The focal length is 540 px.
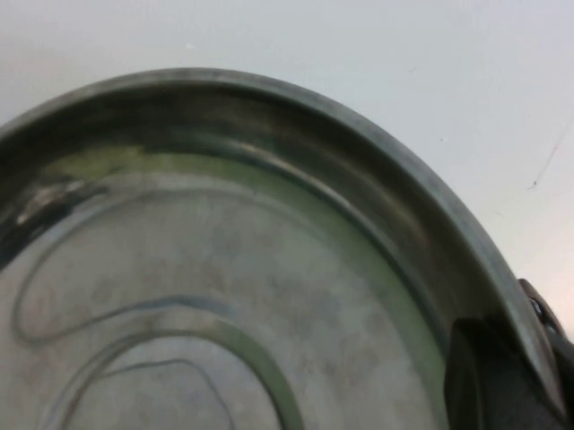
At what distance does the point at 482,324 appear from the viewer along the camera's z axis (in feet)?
0.351

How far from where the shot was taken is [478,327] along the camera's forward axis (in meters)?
0.105

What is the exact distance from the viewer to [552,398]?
0.088m

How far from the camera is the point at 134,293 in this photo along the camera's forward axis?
7.22 inches

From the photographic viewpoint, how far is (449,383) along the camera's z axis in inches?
4.49

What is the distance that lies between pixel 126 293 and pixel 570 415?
139 millimetres

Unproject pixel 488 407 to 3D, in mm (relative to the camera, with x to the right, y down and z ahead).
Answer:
(30, 27, 80)

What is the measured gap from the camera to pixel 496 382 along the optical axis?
0.086 metres

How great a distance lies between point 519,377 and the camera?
87 millimetres

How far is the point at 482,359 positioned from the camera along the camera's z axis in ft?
0.304

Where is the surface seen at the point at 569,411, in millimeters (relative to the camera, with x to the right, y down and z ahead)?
(46, 31, 88)

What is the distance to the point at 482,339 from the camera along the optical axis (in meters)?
0.100

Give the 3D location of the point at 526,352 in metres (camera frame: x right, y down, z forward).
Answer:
(0.043, 0.023, 0.097)
